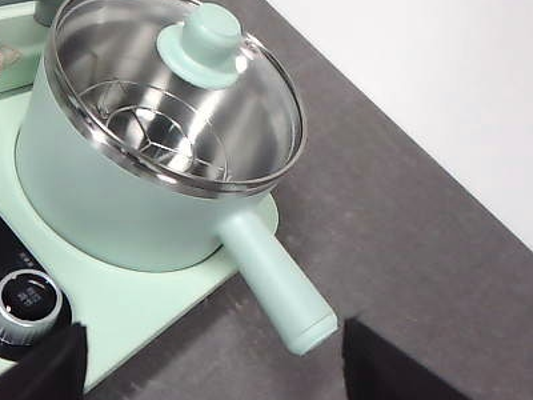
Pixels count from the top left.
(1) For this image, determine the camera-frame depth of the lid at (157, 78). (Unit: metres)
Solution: around 0.388 metres
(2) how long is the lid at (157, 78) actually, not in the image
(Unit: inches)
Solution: around 6.0 inches
